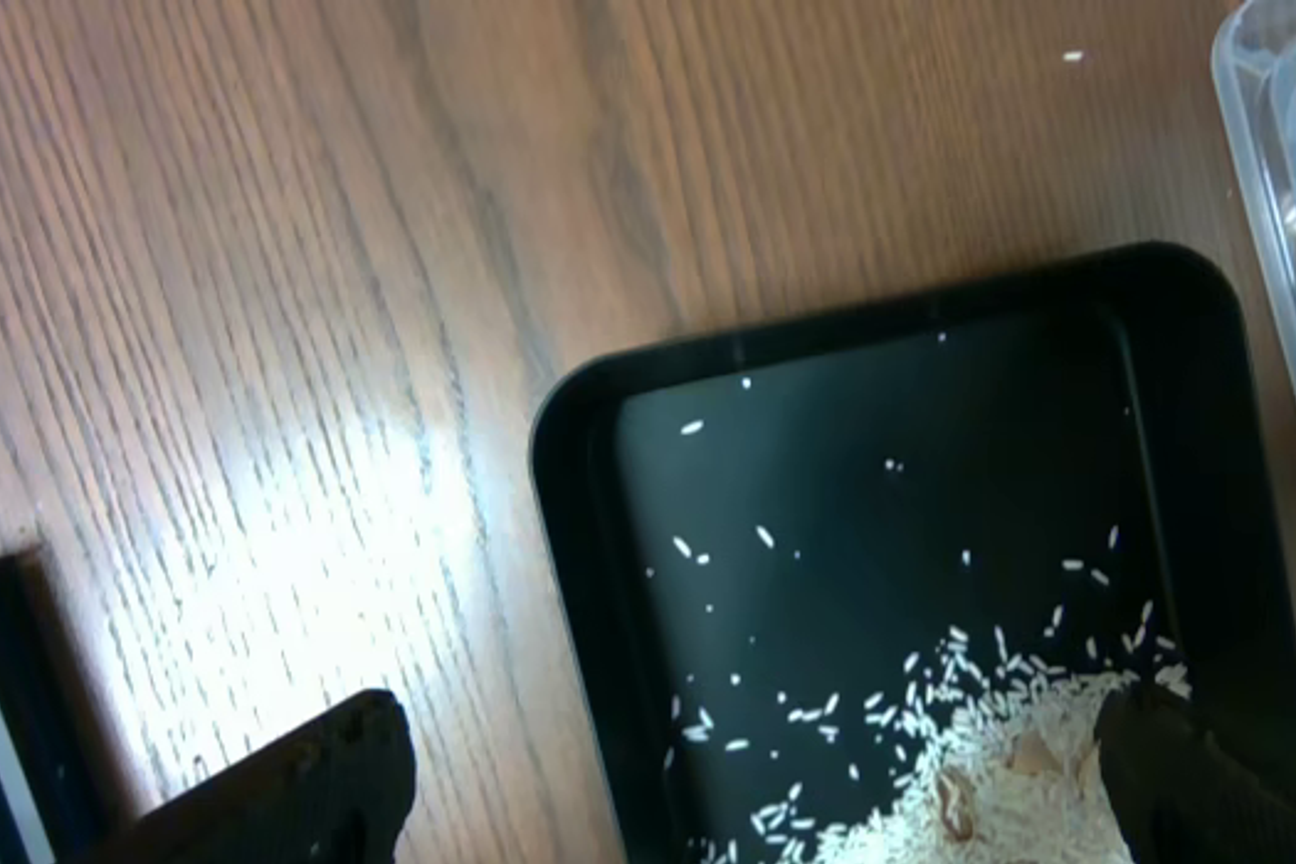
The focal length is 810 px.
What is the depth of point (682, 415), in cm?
23.2
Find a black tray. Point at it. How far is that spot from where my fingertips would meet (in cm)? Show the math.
Where the fingertips would meet: at (744, 729), depth ≈ 9.5 cm
Black tray: at (1050, 386), depth ≈ 24.2 cm
Ahead = object depth - fingertip depth = 24.2 - 9.5 = 14.7 cm
Right of the fingertips ≈ 9.1 cm
Down from the fingertips ≈ -5.2 cm
Distance = √(ahead² + right² + down²) = √(14.7² + 9.1² + (-5.2)²) = 18.1 cm
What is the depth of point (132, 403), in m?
0.221
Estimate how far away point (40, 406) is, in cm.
21.9
